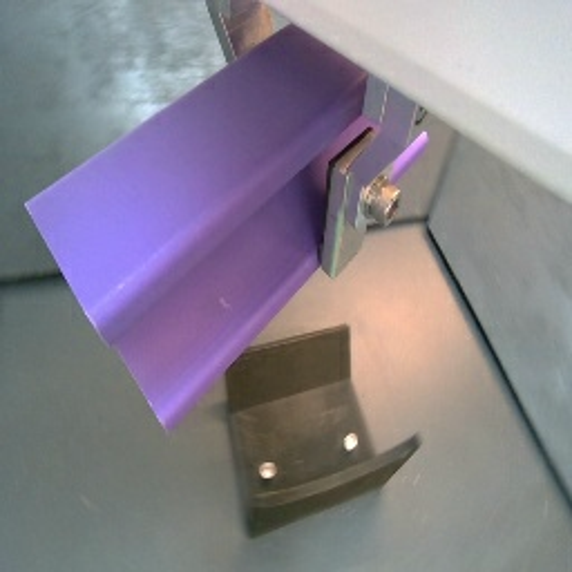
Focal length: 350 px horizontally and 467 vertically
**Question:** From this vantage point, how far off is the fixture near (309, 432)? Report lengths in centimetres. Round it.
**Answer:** 31

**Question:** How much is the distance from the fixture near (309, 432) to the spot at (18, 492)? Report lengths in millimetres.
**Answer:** 229

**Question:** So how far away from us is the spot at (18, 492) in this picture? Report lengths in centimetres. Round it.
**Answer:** 26

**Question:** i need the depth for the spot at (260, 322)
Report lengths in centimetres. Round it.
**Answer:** 13

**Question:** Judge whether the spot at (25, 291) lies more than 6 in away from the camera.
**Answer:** yes

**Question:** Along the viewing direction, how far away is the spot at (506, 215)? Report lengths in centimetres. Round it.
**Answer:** 41

